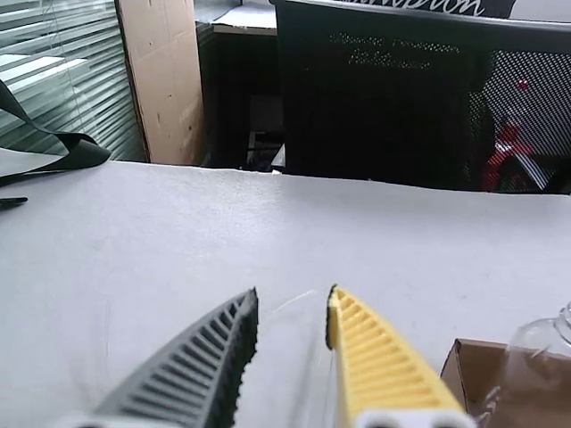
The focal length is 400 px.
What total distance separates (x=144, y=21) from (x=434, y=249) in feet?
3.21

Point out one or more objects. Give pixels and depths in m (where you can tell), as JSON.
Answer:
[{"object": "brown board", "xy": [165, 80], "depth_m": 1.194}, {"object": "desk", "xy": [245, 18], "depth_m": 1.737}, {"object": "black mesh chair", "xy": [393, 99]}]

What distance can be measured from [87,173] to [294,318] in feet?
1.12

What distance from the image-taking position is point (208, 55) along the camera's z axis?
1.59 meters

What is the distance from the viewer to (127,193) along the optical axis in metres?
0.47

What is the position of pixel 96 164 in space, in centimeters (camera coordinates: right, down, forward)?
(-24.4, -6.4, 51.7)

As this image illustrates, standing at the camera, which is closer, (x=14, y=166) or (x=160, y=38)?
(x=14, y=166)

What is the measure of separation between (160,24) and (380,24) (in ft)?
2.97

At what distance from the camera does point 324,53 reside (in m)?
0.48

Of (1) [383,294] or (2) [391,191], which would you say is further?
(2) [391,191]

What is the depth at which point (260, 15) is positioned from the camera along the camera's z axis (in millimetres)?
1812

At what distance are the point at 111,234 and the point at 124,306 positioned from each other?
0.10 m

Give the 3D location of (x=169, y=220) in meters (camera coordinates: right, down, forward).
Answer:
(-0.122, 0.006, 0.421)

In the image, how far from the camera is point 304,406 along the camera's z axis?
254 mm

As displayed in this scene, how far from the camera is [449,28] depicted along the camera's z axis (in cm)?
39.8

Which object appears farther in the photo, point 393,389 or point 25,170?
point 25,170

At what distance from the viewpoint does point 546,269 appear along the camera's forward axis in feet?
1.21

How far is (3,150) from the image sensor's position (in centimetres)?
54.4
